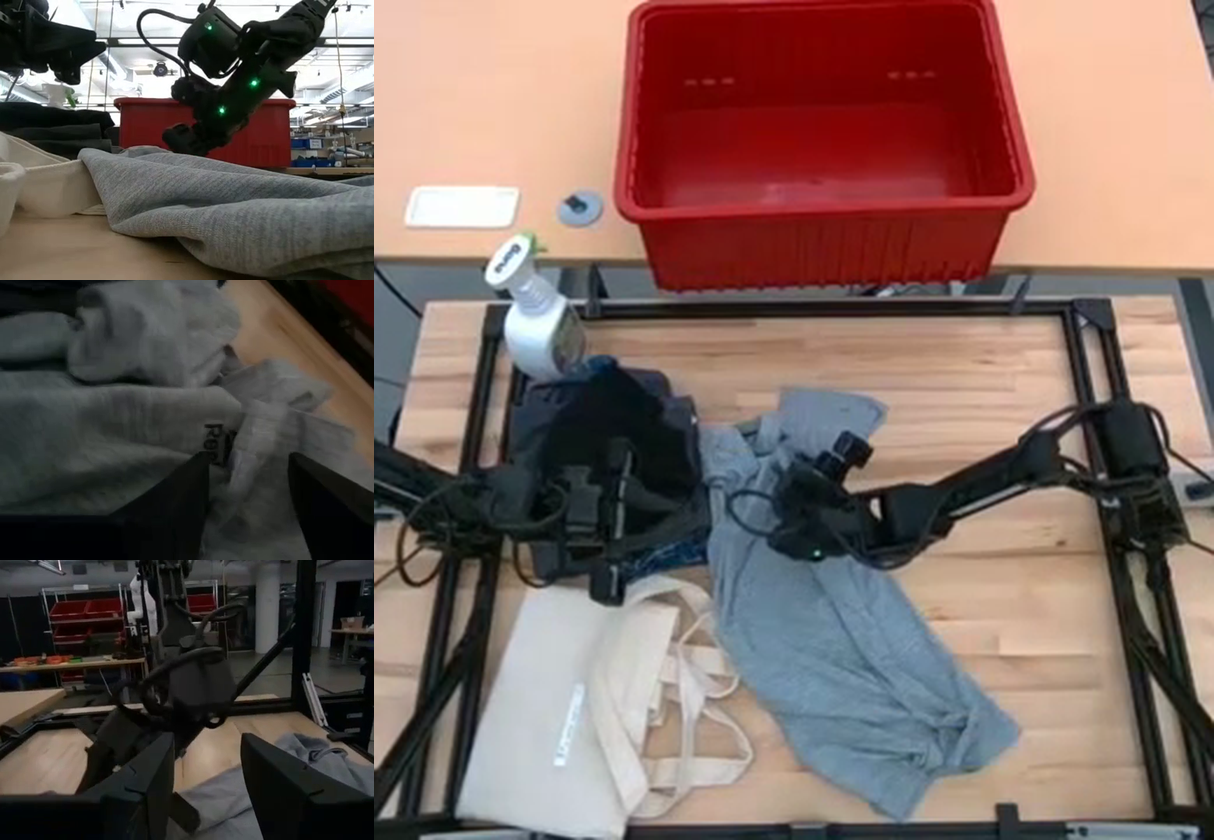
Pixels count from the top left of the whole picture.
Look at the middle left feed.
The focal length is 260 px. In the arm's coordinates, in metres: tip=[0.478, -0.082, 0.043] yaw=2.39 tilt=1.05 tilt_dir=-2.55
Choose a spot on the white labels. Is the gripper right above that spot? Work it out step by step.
White labels: at (266, 424)
Spot straight below the gripper: (241, 470)
Offset right in the picture ≈ 0.011 m
Offset up in the picture ≈ 0.023 m
Picture right, in the arm's axes = (cos(yaw), sin(yaw)) = (cos(2.39), sin(2.39)) = (-0.731, 0.683)
Picture up, in the arm's axes = (-sin(yaw), cos(yaw)) = (-0.683, -0.731)
Move = offset right * picture right + offset up * picture up = 0.011 * (-0.731, 0.683) + 0.023 * (-0.683, -0.731) = (-0.024, -0.009) m
New position = tip + move = (0.478, -0.082) + (-0.024, -0.009) = (0.454, -0.091) m
Length of the move = sqrt((-0.024)^2 + (-0.009)^2) = 0.026 m
Lined up (within 0.02 m)? 0.026 >= 0.02, so no
